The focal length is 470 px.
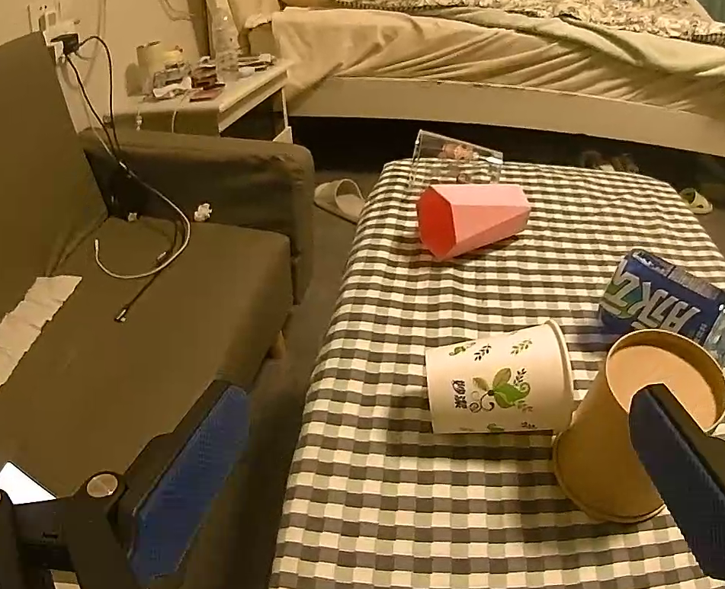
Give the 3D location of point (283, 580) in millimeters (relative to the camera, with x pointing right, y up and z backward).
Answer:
(-49, -156, -221)

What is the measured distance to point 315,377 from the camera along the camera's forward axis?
337 millimetres

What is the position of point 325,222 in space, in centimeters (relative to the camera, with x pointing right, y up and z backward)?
(-11.6, 22.2, -144.5)

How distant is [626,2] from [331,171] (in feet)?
4.721

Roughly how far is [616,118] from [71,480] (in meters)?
1.627

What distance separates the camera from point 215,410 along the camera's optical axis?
0.103 metres

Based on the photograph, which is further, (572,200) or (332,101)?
(332,101)

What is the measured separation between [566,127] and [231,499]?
1.389 m

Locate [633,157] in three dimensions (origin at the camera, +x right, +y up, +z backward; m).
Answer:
(1.045, 0.527, -1.547)

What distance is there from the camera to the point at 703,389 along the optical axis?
0.200 meters

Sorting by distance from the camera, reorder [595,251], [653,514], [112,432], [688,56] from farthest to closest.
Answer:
[688,56] → [112,432] → [595,251] → [653,514]

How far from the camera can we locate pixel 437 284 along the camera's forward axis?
401mm

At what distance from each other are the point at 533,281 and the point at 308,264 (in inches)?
24.39

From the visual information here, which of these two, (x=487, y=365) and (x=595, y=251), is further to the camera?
(x=595, y=251)

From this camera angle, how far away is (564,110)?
1298 millimetres

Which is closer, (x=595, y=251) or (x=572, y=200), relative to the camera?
(x=595, y=251)

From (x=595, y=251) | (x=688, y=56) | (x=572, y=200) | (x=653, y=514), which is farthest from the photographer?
(x=688, y=56)

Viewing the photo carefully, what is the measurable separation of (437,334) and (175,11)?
144.9cm

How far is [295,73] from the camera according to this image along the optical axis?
142.8 cm

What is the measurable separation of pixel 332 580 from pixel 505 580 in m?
0.092

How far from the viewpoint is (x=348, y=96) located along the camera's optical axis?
1.451m

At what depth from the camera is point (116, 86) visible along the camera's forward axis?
1.090 metres

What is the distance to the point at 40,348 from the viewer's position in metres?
0.642
